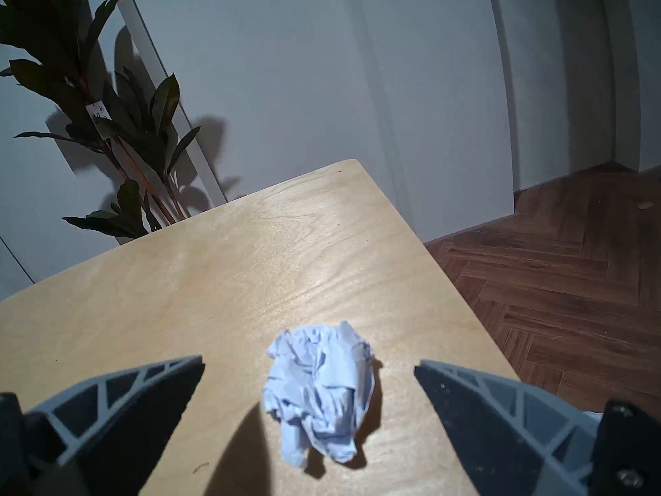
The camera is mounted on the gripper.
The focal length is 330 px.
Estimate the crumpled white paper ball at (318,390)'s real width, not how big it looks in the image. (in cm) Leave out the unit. 3.9
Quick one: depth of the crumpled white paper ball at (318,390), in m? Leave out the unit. 0.109
